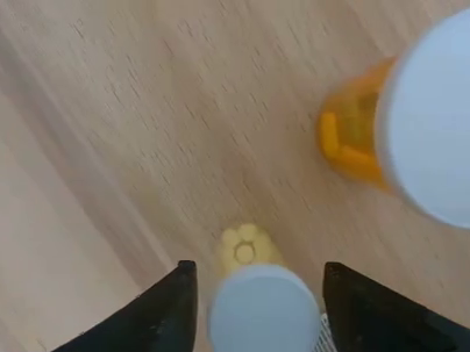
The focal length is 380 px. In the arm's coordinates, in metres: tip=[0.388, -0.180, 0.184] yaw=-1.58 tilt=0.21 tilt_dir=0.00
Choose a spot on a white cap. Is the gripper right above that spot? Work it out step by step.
White cap: at (264, 321)
Going straight down, the gripper lands at: (267, 274)
Offset right in the picture ≈ -0.002 m
Offset up in the picture ≈ -0.004 m
Picture right, in the arm's axes = (cos(yaw), sin(yaw)) = (cos(-1.58), sin(-1.58)) = (-0.009, -1.000)
Picture up, in the arm's axes = (-sin(yaw), cos(yaw)) = (1.000, -0.009)
Move = offset right × picture right + offset up × picture up = -0.002 × (-0.009, -1.000) + (-0.004) × (1.000, -0.009) = (-0.004, 0.002) m
Target = tip + move = (0.388, -0.180) + (-0.004, 0.002) = (0.384, -0.178) m
Distance to move = √((-0.004)² + 0.002²) = 0.004 m
Lined up (within 0.02 m)? 0.004 < 0.02, so yes
